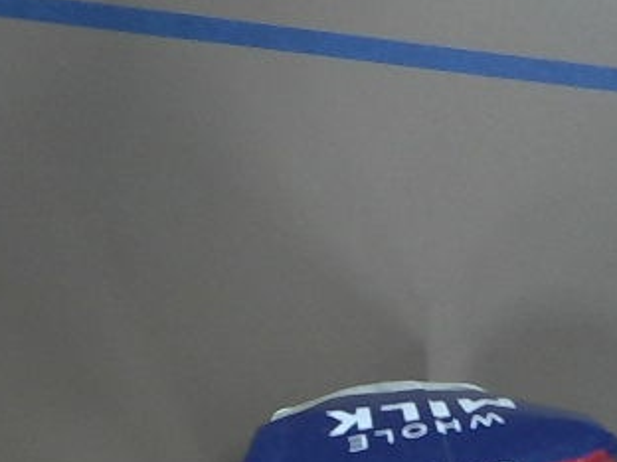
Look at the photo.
depth reading for the spot at (440, 239):
353 mm
the spot at (465, 297) camera distance:
352 mm
the spot at (180, 324) depth value:
345 mm
the spot at (325, 330) depth value:
348 mm
the spot at (339, 44) depth value:
355 mm
point-to-point distance the spot at (339, 44)–the spot at (513, 87):
72 mm
the spot at (246, 121) distance from lens:
352 mm
the spot at (513, 87) depth value:
359 mm
